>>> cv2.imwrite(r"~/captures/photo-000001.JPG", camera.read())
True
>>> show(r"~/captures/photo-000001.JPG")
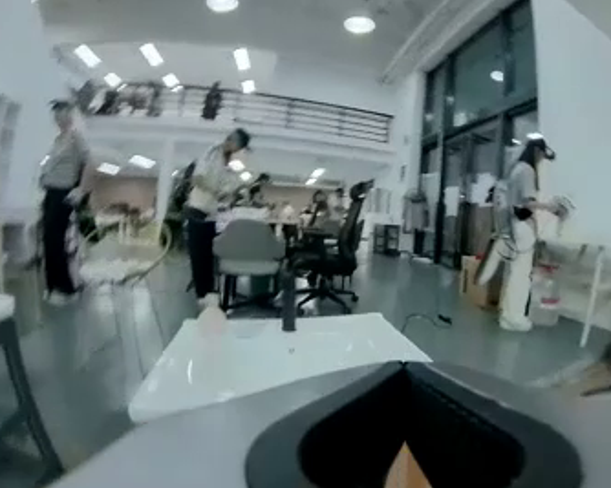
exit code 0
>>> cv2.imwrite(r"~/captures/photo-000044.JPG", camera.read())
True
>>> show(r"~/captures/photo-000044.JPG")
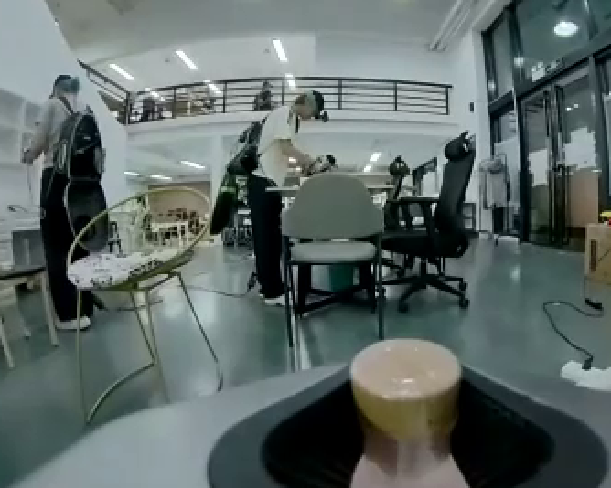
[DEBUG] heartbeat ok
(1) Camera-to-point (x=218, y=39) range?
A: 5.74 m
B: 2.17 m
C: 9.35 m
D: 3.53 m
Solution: A
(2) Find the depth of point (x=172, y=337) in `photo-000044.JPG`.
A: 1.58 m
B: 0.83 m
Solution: A
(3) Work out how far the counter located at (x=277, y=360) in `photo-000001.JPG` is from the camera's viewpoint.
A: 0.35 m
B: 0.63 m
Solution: B
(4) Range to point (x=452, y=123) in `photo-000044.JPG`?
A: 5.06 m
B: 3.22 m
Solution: A
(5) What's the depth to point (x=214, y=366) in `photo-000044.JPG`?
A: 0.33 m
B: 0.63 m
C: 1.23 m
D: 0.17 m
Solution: C
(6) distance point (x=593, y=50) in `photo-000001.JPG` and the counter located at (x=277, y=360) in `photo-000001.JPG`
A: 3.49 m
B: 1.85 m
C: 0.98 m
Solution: A
